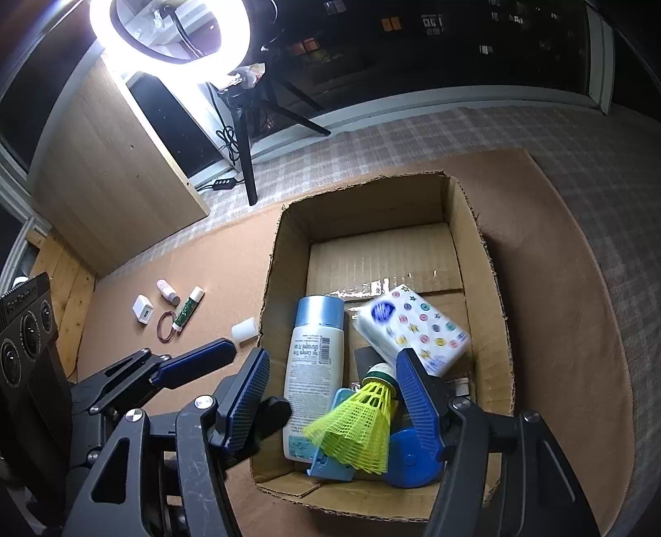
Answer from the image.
### Depth of the spot at column 185, row 340 from the viewer (centimeters)?
Close to 30.9 centimeters.

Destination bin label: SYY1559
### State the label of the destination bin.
The destination bin label is SYY1559.

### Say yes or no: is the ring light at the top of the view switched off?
No, the ring light is glowing brightly.

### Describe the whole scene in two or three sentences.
An open cardboard box holding a white bottle with a blue cap, a yellow shuttlecock, a dotted packet and some blue items sits on a brown mat, with a few small objects lying to its left. Black gripper fingers with blue pads reach in from the bottom of the view. A lit ring light on a black tripod stands near dark windows at the back.

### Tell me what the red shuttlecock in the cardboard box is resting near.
The shuttlecock is yellow, not red, and it rests near blue items in the box.

